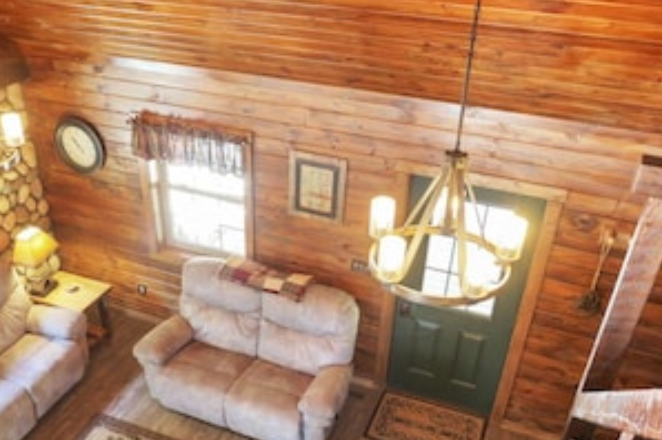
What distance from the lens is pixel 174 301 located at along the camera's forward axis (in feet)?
18.4

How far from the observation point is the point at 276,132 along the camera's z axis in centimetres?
460

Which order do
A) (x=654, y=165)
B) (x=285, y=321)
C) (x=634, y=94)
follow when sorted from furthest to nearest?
(x=285, y=321) → (x=634, y=94) → (x=654, y=165)

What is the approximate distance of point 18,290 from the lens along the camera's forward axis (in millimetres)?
4960

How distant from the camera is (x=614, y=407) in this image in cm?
196

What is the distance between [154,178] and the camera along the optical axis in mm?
5274

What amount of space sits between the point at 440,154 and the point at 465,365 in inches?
64.0

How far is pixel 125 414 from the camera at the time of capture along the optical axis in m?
4.73

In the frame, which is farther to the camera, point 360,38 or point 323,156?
point 323,156

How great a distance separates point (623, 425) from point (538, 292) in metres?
2.55

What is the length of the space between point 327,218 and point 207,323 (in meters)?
1.25

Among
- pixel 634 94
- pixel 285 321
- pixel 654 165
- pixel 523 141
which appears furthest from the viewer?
pixel 285 321

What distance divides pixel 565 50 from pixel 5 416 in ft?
13.2

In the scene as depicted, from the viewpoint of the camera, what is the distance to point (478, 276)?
2.20m

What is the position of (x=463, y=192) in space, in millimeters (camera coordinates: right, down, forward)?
(403, -74, 2065)

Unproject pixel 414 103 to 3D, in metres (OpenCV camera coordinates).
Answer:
(0.50, -0.68, 4.13)

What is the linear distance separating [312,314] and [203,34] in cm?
199

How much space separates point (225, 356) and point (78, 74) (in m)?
2.40

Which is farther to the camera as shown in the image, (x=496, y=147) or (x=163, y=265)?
(x=163, y=265)

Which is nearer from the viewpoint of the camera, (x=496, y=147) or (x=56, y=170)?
(x=496, y=147)

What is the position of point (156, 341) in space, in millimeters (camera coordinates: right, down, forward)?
(-1312, 913, 4725)

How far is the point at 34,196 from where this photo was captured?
5.53 meters

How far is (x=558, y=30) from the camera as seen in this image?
2.98 metres
